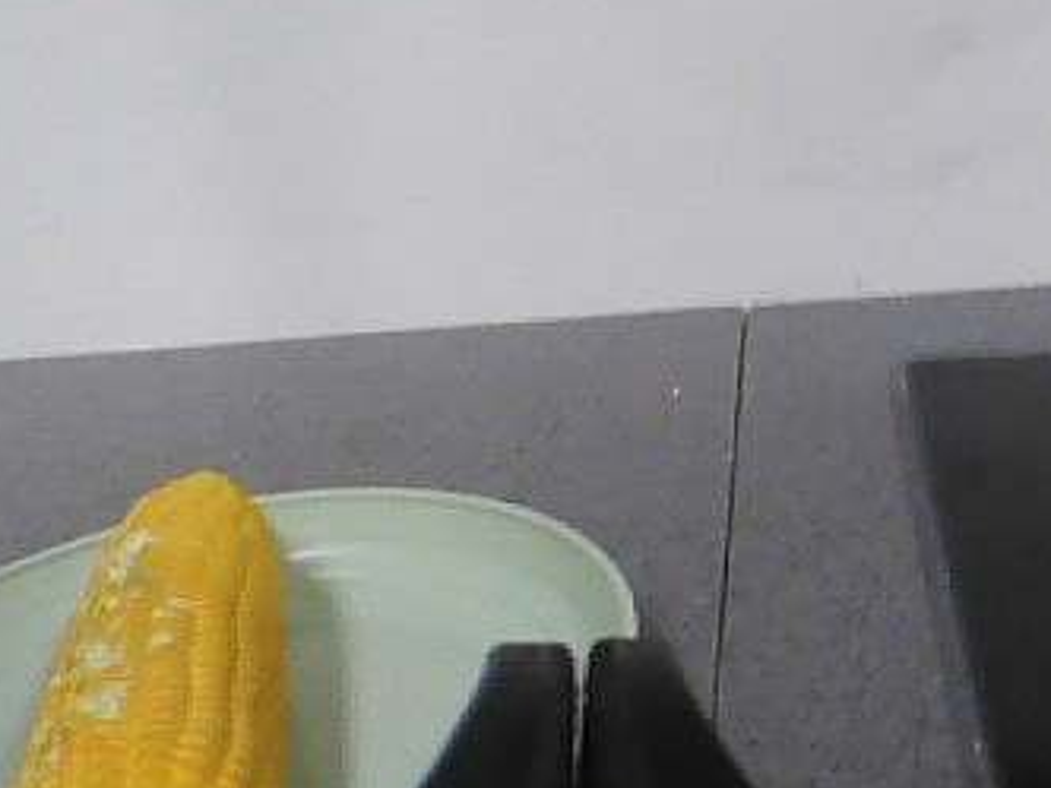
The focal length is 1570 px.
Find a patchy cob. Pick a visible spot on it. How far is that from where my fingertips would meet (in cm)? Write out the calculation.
Where the fingertips would meet: at (585, 748), depth ≈ 12.0 cm
Patchy cob: at (156, 704), depth ≈ 30.8 cm
Forward = object depth − fingertip depth = 30.8 − 12.0 = 18.8 cm
Right of the fingertips ≈ -8.4 cm
Down from the fingertips ≈ 3.8 cm
Total distance = √(forward² + right² + down²) = √(18.8² + (-8.4)² + 3.8²) = 20.9 cm
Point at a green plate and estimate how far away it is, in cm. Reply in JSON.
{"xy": [428, 609], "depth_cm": 38.1}
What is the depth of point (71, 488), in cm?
52.7
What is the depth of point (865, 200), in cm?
64.1
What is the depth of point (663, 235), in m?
0.657
